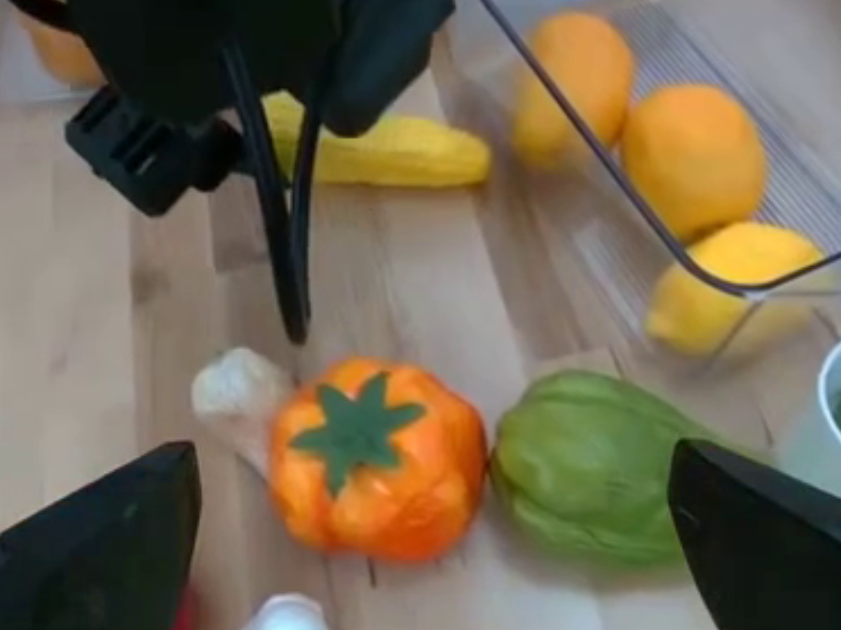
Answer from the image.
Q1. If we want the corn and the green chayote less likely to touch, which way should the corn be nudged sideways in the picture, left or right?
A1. left

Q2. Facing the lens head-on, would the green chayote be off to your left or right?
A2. left

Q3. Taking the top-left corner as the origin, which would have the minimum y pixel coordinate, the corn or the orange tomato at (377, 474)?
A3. the corn

